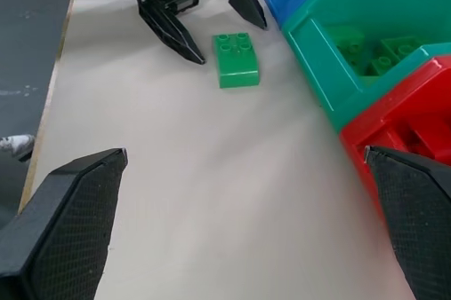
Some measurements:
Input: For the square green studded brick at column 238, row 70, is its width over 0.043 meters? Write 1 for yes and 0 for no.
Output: 0
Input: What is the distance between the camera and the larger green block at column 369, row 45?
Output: 0.30 meters
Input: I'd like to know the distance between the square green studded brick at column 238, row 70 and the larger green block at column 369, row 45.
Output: 0.12 meters
